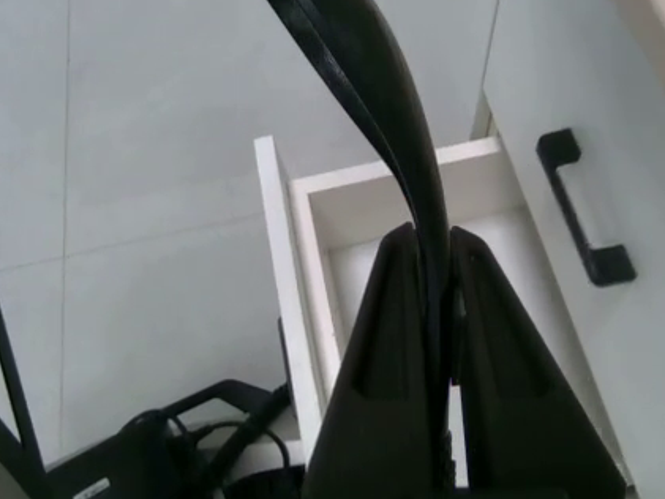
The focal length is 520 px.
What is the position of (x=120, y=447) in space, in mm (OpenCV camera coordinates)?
(-246, 234, 634)

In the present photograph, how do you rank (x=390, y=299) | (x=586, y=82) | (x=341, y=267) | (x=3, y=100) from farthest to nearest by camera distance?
(x=3, y=100)
(x=341, y=267)
(x=586, y=82)
(x=390, y=299)

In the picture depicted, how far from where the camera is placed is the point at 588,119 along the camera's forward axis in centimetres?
28.3

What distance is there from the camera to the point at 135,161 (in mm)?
1132

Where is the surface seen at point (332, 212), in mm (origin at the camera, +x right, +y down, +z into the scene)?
(1, -37, 531)

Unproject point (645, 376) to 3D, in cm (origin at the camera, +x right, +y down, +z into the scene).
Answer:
(18.3, 7.5, 28.2)

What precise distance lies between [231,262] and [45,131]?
58.1 centimetres

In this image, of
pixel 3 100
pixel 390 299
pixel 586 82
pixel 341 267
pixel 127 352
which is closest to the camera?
pixel 390 299

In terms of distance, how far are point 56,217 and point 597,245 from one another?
1.093 m

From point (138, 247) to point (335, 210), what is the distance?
0.640 m

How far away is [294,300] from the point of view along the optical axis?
1.325ft

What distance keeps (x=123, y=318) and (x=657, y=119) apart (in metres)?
0.953

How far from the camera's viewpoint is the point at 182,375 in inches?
36.34

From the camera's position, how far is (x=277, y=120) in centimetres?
109.0

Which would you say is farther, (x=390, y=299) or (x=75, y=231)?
(x=75, y=231)

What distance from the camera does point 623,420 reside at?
32.4 cm

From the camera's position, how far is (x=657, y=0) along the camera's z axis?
0.168 m

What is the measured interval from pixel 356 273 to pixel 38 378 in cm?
70.5

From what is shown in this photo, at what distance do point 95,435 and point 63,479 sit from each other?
0.996 ft

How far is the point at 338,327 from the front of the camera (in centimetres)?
49.0

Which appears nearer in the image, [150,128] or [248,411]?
[248,411]

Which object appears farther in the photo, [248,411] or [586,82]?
[248,411]

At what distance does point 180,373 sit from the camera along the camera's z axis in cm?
92.5
